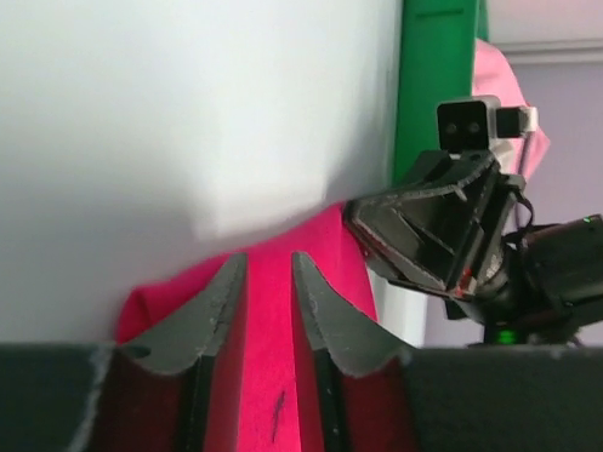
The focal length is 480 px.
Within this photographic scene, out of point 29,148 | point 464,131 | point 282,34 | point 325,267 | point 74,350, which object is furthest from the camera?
point 464,131

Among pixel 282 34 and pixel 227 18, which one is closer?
pixel 227 18

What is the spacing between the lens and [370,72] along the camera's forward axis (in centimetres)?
32.6

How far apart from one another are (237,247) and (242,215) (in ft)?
0.04

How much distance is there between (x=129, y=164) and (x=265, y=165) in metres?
0.08

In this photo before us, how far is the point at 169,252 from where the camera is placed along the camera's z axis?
136 millimetres

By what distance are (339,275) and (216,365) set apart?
194mm

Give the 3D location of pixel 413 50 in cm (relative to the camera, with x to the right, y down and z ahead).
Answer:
(9.8, -15.5, 41.6)

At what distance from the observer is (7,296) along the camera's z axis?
0.295 feet

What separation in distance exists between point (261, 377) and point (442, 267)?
0.16 meters

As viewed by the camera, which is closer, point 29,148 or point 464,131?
point 29,148

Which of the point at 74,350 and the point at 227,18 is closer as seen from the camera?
the point at 74,350

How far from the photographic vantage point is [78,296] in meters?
0.11

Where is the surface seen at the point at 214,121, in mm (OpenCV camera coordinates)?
(-28, -34, 151)

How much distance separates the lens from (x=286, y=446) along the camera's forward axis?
19.0cm

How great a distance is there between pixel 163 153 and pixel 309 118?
0.11 meters

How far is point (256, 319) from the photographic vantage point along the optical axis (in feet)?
0.56

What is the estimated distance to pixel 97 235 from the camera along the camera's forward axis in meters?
0.11

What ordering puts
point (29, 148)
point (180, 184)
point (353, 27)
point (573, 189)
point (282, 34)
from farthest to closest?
point (573, 189), point (353, 27), point (282, 34), point (180, 184), point (29, 148)

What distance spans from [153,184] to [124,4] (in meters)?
0.05

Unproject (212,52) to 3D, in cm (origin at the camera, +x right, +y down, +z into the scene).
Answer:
(-2.8, -5.5, 14.6)

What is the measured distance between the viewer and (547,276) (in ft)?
1.17

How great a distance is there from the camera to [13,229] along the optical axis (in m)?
0.09
